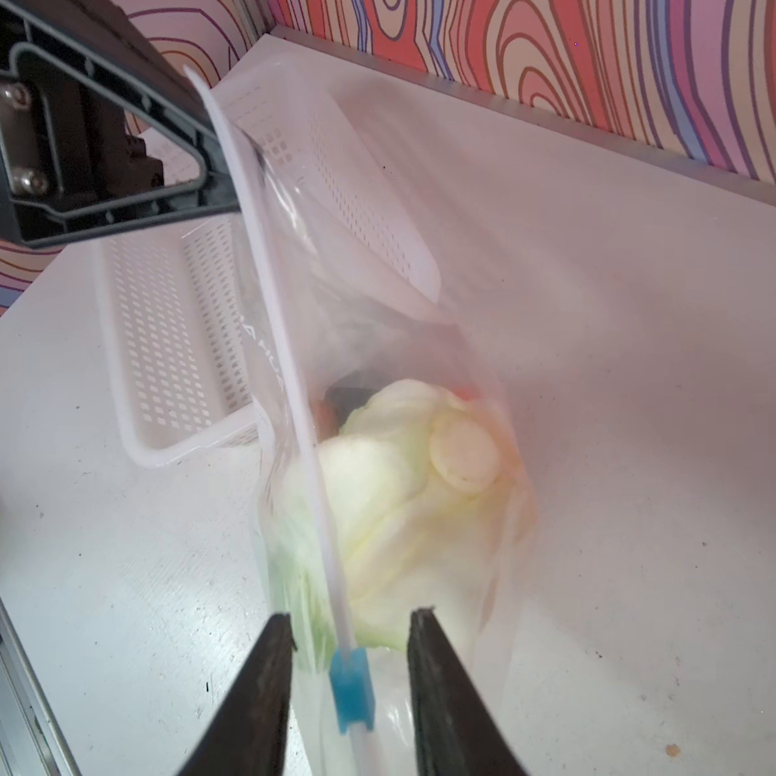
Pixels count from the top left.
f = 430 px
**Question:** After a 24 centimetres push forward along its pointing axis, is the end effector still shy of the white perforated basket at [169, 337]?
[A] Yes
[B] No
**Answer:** A

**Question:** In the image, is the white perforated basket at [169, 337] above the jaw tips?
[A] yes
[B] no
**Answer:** A

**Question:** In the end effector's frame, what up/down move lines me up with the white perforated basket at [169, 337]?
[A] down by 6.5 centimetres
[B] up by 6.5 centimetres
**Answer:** A

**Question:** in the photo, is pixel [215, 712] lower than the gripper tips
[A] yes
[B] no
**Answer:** A

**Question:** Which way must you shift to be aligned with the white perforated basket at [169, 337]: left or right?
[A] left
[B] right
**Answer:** A

